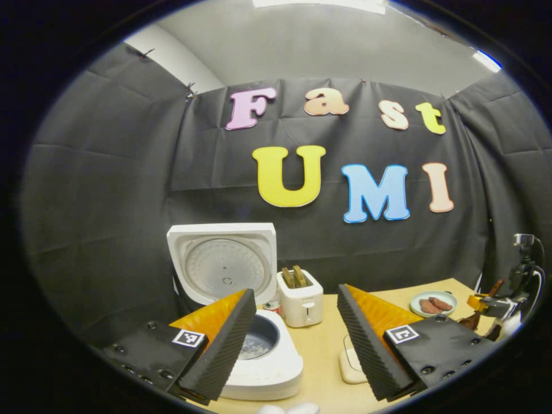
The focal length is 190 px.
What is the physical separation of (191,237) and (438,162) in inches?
49.14

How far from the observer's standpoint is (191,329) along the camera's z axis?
75 millimetres

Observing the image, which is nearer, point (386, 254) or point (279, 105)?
point (386, 254)

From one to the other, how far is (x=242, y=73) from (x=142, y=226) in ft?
9.093

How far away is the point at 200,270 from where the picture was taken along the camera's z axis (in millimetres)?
419

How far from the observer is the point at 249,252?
0.423 meters

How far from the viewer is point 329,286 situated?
2.772 feet

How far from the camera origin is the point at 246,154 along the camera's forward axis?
3.106 ft

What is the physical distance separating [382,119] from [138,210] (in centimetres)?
143.1

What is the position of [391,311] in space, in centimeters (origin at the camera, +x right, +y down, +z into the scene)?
(7.2, 7.7, 8.3)

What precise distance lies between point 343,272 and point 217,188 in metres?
0.828

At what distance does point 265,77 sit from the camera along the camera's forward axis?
2.165 m

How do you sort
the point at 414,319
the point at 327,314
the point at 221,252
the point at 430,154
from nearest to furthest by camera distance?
the point at 414,319
the point at 221,252
the point at 327,314
the point at 430,154

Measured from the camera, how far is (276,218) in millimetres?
902

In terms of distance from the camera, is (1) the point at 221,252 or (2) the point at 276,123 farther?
(2) the point at 276,123

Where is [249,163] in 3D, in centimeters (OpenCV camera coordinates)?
(-14.4, -26.3, 94.0)

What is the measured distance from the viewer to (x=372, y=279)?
0.800 m
